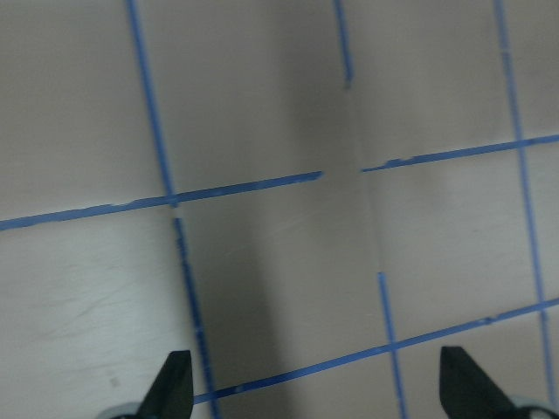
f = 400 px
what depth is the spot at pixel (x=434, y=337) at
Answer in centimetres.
52 centimetres
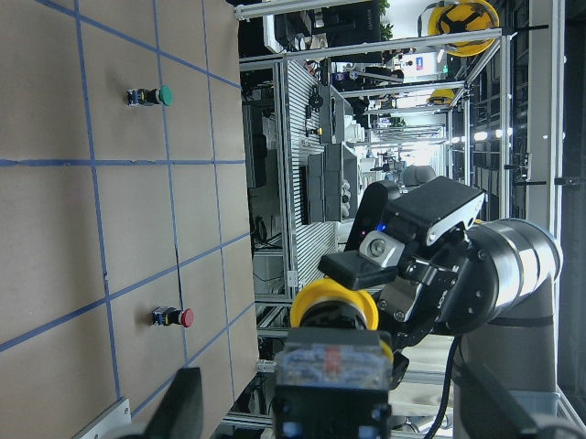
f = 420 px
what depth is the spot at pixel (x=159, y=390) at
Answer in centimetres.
91 centimetres
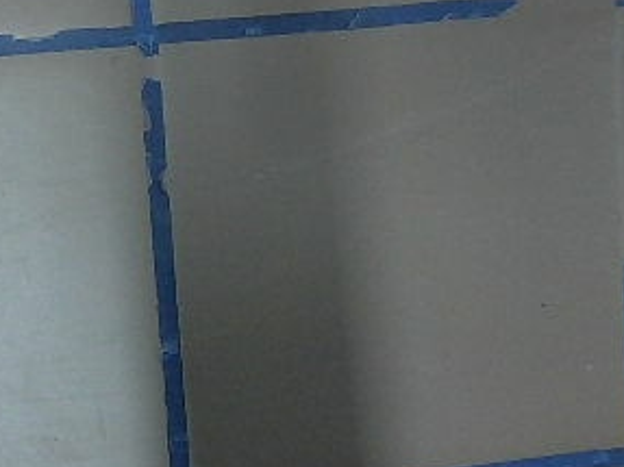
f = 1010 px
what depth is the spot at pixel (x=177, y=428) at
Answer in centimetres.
52 centimetres
